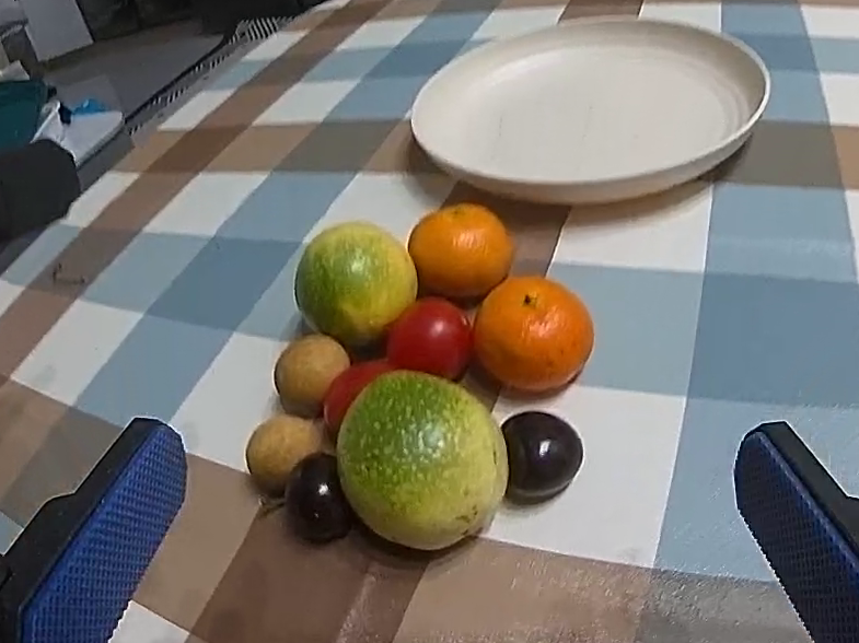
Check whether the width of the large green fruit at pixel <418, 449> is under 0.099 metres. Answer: yes
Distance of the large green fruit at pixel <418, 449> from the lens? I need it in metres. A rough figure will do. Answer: Around 0.17 metres.
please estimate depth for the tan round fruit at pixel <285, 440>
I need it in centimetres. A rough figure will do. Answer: Somewhere near 21 centimetres.
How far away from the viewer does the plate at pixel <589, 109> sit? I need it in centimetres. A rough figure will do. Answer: The plate at pixel <589, 109> sits about 38 centimetres away.
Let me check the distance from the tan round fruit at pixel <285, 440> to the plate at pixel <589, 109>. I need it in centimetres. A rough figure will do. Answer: Best guess: 26 centimetres.
